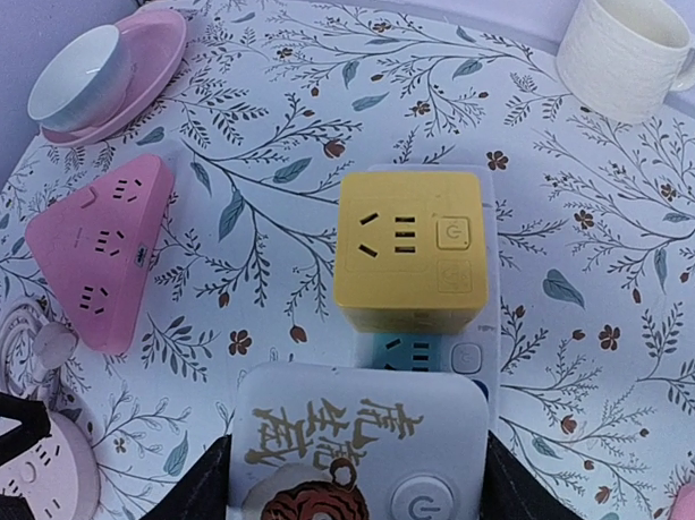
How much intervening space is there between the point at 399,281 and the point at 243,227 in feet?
0.503

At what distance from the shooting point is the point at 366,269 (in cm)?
14.6

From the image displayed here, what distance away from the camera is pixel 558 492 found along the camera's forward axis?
0.579 feet

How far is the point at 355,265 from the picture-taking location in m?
0.147

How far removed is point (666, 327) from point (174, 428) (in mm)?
335

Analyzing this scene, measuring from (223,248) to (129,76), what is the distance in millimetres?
209

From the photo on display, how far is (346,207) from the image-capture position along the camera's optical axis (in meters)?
0.156

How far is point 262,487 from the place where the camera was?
72 millimetres

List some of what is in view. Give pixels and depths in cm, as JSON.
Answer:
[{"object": "pink saucer", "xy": [157, 59], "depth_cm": 33.0}, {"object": "white mug", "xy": [630, 40], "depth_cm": 18.0}, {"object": "pink triangular socket", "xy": [99, 255], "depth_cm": 23.3}]

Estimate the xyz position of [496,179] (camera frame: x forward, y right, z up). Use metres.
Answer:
(0.246, 0.101, 0.055)

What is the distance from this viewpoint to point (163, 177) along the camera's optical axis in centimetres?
26.5

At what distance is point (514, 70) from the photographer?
10.87 inches

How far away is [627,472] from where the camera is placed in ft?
0.560

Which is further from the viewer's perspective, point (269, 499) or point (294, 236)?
point (294, 236)

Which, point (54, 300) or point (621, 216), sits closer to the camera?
point (621, 216)

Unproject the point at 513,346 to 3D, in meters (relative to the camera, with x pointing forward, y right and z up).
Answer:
(0.210, 0.098, -0.051)

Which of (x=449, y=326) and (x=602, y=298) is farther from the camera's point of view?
(x=602, y=298)

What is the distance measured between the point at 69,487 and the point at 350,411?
10.03 inches
